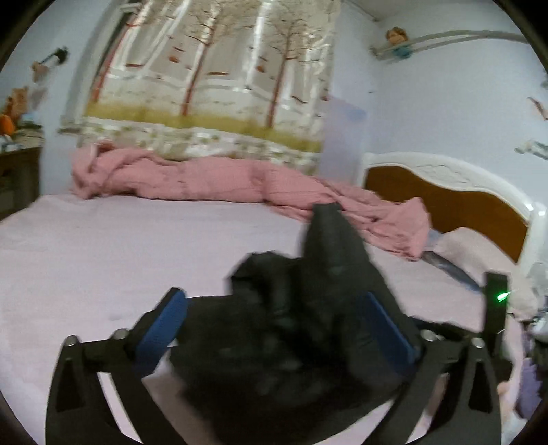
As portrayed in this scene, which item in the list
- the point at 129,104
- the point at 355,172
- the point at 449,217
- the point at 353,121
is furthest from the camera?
the point at 355,172

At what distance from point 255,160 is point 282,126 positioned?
329 mm

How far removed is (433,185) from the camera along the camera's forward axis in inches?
39.32

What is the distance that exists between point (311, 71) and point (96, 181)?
55.58 inches

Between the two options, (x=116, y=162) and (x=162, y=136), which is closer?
(x=116, y=162)

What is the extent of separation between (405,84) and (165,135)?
70.34 inches

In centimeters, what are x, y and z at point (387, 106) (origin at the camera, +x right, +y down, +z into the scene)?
(95.1, -100.9, 133.8)

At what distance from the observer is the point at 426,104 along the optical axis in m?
1.010

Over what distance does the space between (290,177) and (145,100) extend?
911 millimetres

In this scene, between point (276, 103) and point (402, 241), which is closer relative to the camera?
point (402, 241)

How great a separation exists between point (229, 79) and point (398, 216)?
1.100 m

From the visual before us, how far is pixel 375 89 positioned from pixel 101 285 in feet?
6.964

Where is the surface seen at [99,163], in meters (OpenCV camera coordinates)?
(-0.697, -0.263, 0.603)

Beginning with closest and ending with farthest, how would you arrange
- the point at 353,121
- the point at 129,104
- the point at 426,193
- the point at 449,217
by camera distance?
the point at 129,104 → the point at 449,217 → the point at 426,193 → the point at 353,121

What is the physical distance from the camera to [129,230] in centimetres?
46.8

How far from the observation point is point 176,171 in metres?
0.855

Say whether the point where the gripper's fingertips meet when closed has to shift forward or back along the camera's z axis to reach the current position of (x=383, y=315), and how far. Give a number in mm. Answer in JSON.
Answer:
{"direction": "back", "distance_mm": 50}

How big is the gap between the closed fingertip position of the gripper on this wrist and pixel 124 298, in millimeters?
273

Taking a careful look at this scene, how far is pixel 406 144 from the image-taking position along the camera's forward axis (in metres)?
1.219

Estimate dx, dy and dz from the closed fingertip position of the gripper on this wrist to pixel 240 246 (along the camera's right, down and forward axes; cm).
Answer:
(-8.4, 1.1, 41.0)

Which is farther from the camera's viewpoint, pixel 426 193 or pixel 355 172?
pixel 355 172

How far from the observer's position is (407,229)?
75.5cm

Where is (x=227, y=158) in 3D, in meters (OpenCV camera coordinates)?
(-0.228, -0.350, 1.002)

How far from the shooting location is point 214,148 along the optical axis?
103.4 centimetres

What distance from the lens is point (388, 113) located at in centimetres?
134.3

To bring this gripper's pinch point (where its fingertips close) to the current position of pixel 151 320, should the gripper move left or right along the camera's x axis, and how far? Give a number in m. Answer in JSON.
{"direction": "left", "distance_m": 0.055}

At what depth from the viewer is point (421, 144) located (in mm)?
1104
